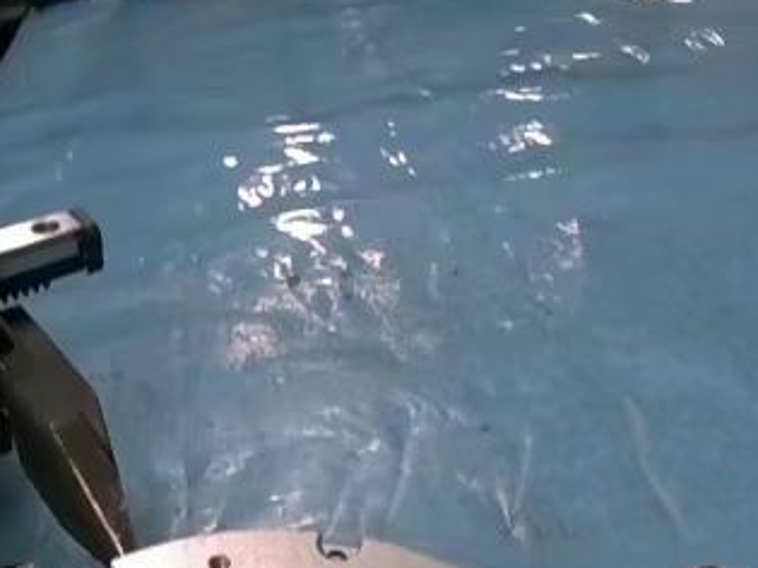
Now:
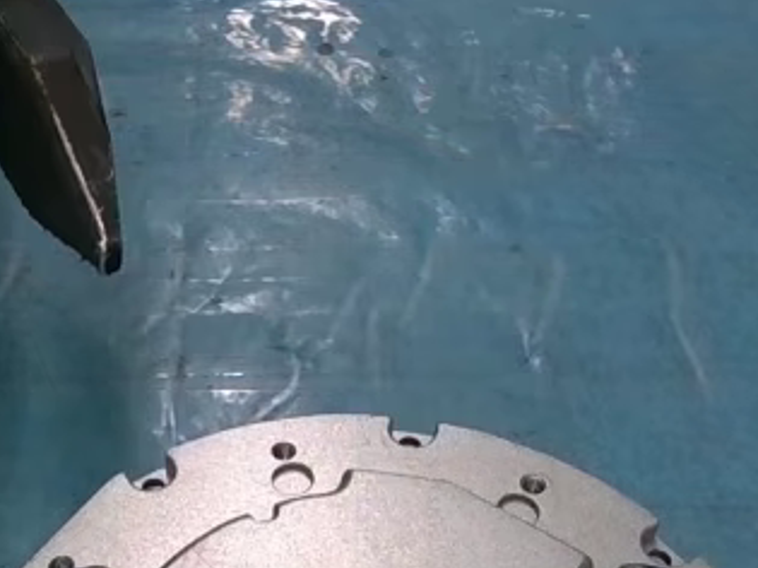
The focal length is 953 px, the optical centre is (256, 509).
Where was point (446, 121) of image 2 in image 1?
[408, 324]
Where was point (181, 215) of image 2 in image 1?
[181, 455]
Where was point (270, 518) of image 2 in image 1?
moved
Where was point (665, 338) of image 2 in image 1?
[635, 485]
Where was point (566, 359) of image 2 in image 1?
[545, 523]
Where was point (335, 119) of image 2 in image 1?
[307, 342]
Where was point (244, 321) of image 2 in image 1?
hidden
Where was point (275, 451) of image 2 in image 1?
moved
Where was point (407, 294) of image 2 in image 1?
[391, 489]
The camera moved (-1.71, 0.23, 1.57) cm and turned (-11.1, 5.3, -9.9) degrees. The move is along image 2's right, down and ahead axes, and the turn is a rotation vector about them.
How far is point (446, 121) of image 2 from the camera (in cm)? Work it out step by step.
Match in image 1: (408, 324)
Lens distortion: small
With the camera's turn undone = (408, 324) rotated by (11.1, -5.3, 9.9) degrees = (372, 150)
Parallax in x = 372 − 446 = -74 px
Pixels from centre = 372 − 256 = 116 px
Depth = (focal length × move right − pixels from centre × move ahead) / parallax = (953 × (-1.71) − 116 × 1.57) / (-74) = (-1629.63 − 182.12) / (-74) = -1811.75 / (-74) = 24.5 cm
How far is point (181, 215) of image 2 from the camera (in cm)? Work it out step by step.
Match in image 1: (181, 455)
Lens distortion: small
With the camera's turn undone = (181, 455) rotated by (11.1, -5.3, 9.9) degrees = (115, 244)
Parallax in x = 115 − 181 = -66 px
Pixels from centre = 115 − 256 = -141 px
Depth = (focal length × move right − pixels from centre × move ahead) / parallax = (953 × (-1.71) − (-141) × 1.57) / (-66) = (-1629.63 − (-221.37)) / (-66) = -1408.26 / (-66) = 21.3 cm
